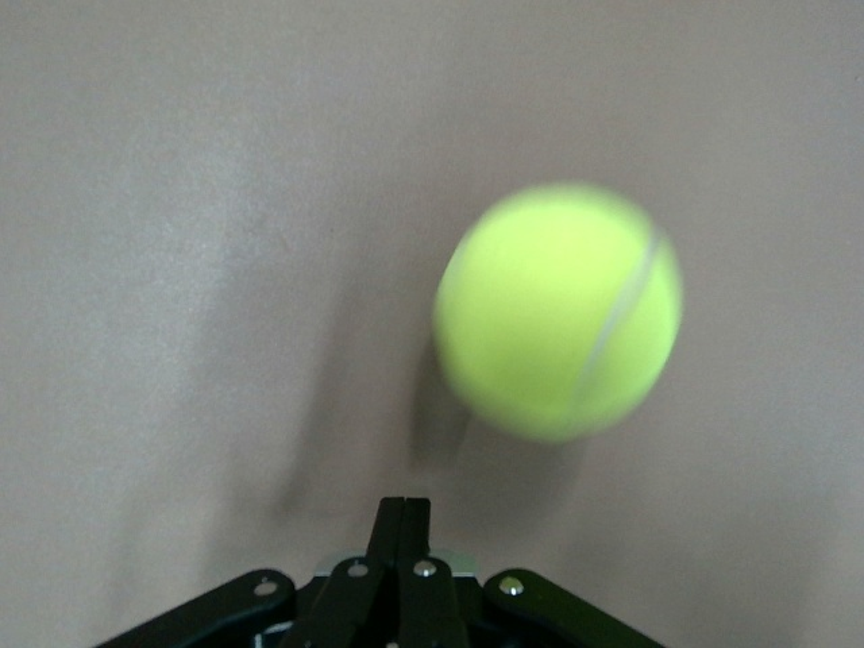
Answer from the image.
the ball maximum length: 9.0 cm
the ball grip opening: 6.0 cm
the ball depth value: 12.3 cm
